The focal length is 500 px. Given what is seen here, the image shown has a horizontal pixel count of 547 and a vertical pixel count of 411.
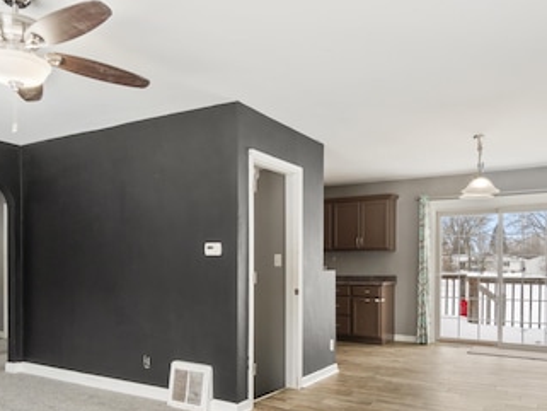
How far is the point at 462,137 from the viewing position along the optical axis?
205 inches

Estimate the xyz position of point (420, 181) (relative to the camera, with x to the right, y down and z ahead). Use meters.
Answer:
(2.24, -0.34, 7.67)

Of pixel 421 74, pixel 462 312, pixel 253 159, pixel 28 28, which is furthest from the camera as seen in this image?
pixel 462 312

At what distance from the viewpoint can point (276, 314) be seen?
471 cm

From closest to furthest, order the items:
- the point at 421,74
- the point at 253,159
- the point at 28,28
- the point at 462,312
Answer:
the point at 28,28 < the point at 421,74 < the point at 253,159 < the point at 462,312

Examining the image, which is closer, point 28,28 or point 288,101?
point 28,28

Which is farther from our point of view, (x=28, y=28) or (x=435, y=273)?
(x=435, y=273)

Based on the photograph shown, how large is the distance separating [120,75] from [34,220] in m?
3.15

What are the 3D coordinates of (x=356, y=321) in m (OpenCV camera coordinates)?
(1.26, 1.76, 7.39)

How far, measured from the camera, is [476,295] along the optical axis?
7.26 metres

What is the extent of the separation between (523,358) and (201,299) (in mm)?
4384

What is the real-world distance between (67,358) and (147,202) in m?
1.87

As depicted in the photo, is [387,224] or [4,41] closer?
[4,41]

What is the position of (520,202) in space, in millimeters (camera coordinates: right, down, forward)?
(3428, -27, 6943)

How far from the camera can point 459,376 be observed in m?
5.17

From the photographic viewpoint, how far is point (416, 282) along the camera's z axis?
7.44 meters

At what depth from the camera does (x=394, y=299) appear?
7.59m

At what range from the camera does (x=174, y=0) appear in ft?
8.34

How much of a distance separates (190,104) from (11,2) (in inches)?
72.8

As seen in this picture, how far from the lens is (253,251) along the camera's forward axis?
13.6ft

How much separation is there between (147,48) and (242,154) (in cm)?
124

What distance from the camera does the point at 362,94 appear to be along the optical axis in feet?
12.9

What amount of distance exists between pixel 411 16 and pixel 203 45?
3.88 ft
